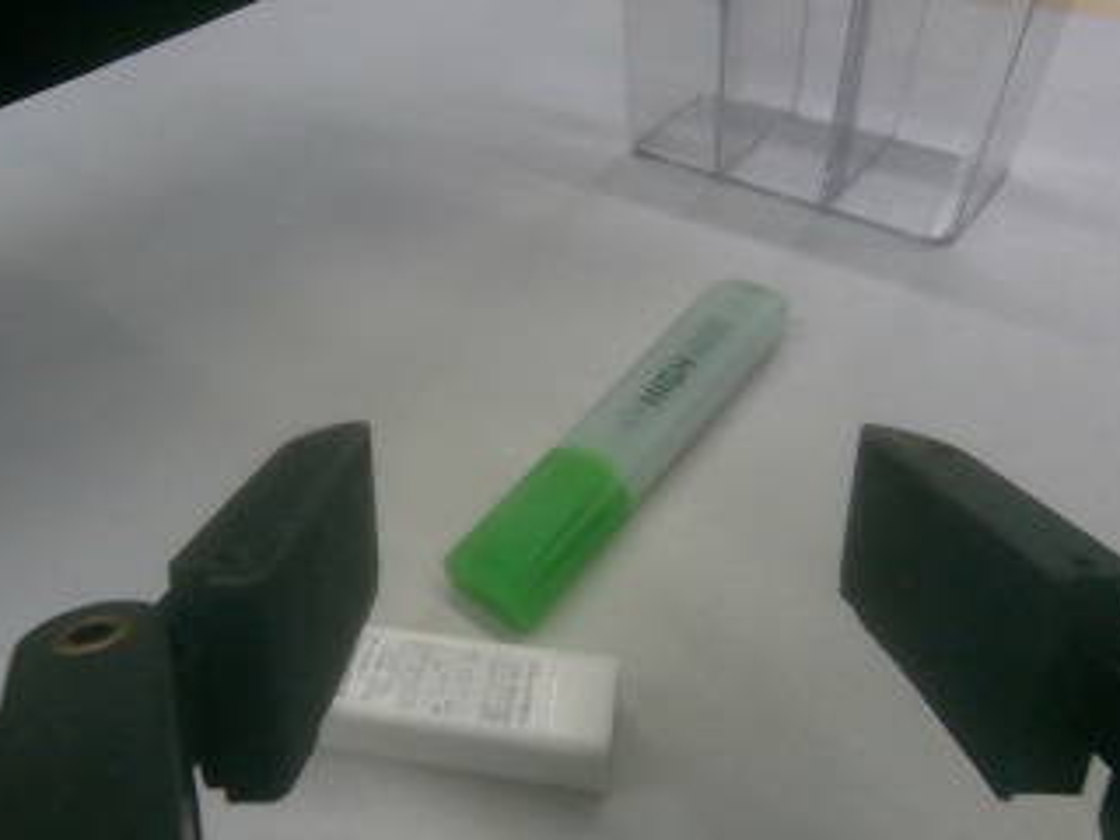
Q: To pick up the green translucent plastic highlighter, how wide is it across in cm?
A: 2.3
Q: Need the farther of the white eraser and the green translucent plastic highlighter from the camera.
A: green translucent plastic highlighter
